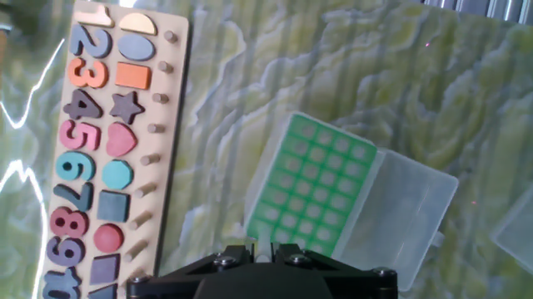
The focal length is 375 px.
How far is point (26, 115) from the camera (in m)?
0.486
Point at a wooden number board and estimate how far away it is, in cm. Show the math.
Location: (109, 142)
Edge pixels: (56, 149), (170, 162)
Span in pixels = sqrt((170 - 56)^2 + (162 - 149)^2) = 115 px
Real span ≈ 14.5 cm
Distance = focal length * real span / span in pixels = 375 * 14.5 / 115 = 47.3 cm
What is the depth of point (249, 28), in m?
0.471
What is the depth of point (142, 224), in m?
0.457
